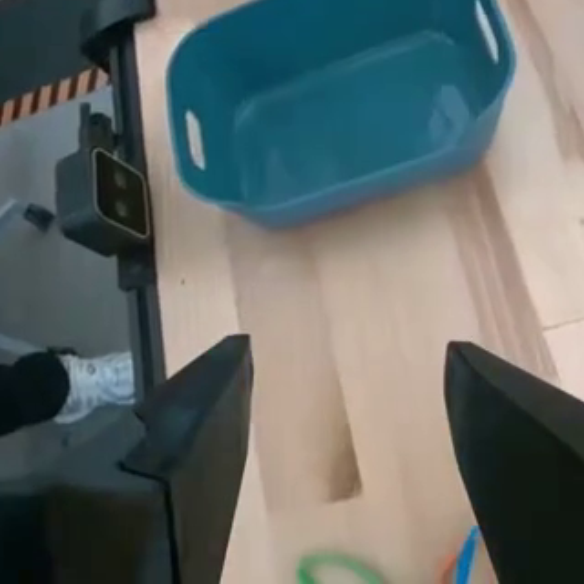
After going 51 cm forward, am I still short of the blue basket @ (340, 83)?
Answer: No.
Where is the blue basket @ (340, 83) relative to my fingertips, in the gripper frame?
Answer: Right 1.3 cm, up 3.2 cm and forward 24.4 cm.
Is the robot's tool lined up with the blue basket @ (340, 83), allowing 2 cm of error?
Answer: No.
